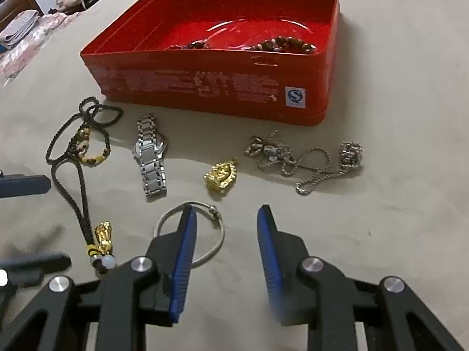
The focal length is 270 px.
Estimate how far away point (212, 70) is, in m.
0.20
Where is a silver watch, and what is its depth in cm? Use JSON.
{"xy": [150, 146], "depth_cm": 22.3}
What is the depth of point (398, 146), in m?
0.18
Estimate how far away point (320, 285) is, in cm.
6.8
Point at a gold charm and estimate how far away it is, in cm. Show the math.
Position in the image: (222, 174)
Opposite edges: (209, 189), (237, 160)
Span in the image = sqrt((237 - 209)^2 + (189 - 160)^2) = 40 px
Physical span ≈ 3.0 cm
Depth = focal length * physical span / span in the image = 270 * 3.0 / 40 = 20.2 cm
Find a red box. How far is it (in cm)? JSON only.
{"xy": [234, 8], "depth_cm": 36.6}
